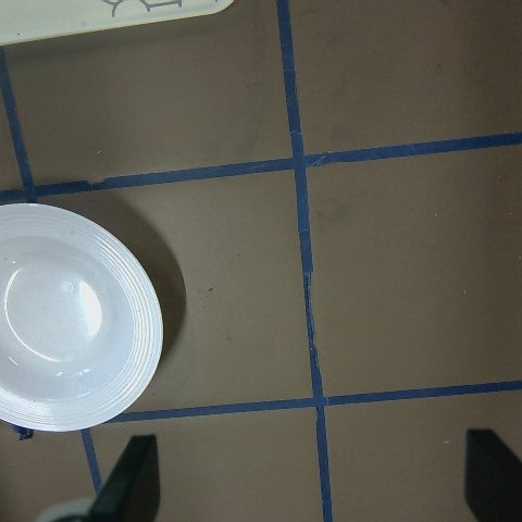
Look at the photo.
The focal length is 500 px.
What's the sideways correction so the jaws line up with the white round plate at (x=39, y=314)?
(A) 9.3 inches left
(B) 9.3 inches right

A

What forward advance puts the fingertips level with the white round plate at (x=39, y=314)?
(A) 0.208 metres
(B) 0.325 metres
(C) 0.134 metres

B

